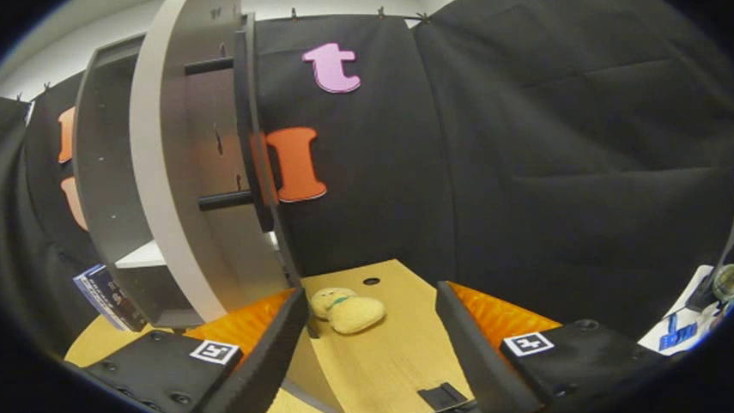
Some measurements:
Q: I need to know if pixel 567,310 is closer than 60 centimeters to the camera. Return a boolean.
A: False
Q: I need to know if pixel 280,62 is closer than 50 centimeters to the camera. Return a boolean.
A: False
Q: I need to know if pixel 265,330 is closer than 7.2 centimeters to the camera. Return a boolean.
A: False
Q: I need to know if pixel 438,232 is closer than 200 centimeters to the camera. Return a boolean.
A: True
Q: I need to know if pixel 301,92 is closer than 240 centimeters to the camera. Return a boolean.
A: True
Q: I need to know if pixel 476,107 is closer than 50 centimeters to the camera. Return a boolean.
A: False
